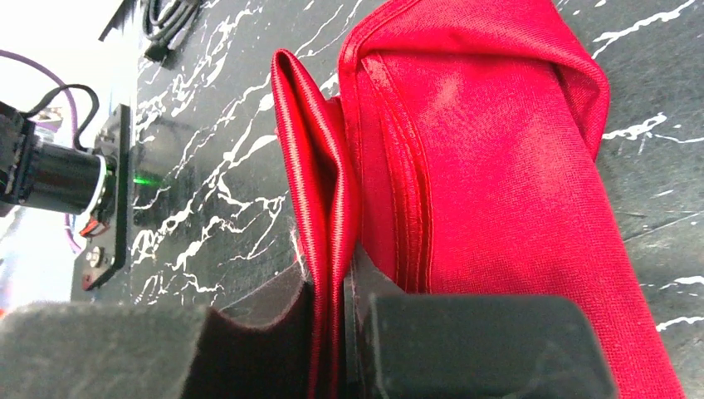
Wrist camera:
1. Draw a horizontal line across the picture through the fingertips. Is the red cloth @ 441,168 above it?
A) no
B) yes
B)
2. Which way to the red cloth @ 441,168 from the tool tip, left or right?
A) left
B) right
B)
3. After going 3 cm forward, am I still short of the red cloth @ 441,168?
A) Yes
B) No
B)
